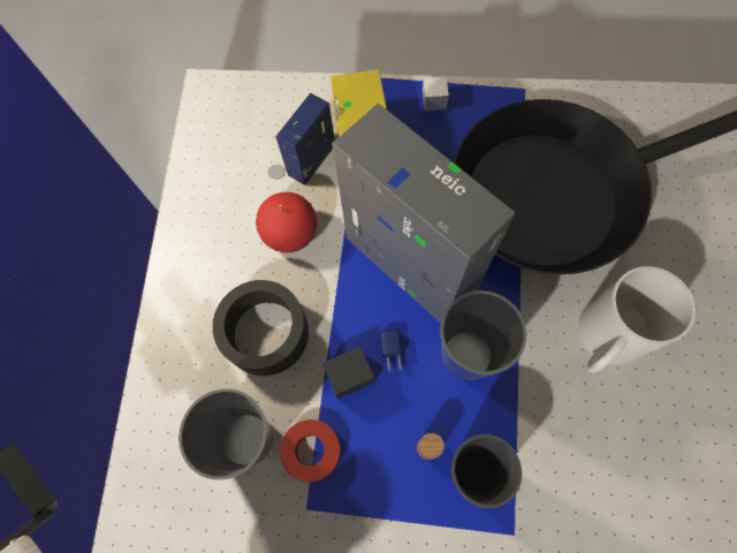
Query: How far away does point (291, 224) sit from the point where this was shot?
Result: approximately 65.2 cm
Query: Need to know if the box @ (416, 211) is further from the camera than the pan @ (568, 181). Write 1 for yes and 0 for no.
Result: 0
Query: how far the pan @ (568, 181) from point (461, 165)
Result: approximately 14.4 cm
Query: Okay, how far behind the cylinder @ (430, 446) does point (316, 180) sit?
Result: approximately 16.5 cm
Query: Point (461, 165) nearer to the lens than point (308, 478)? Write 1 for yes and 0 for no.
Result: 0
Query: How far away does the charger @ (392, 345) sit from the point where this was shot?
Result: approximately 64.7 cm
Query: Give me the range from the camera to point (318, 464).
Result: approximately 60.5 cm
